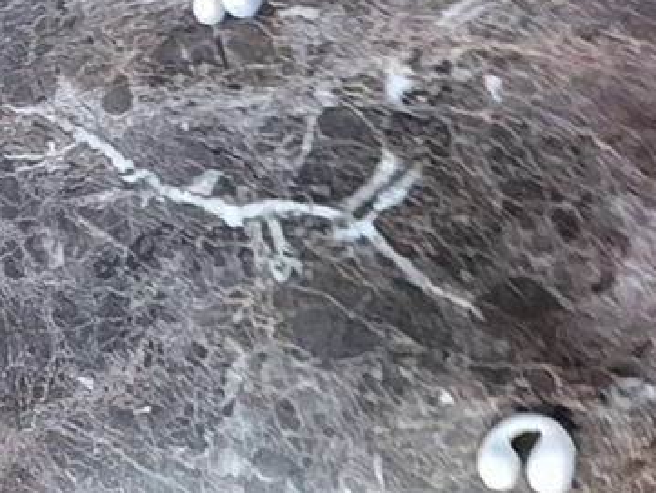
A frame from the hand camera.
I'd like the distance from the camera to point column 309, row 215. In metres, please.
~0.200 metres
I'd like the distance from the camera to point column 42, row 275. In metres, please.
~0.241 metres
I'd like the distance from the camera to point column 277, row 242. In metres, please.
~0.203 metres
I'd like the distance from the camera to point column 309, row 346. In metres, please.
~0.195 metres
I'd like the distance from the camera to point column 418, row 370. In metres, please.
~0.182 metres
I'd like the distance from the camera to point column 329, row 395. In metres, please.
~0.191 metres
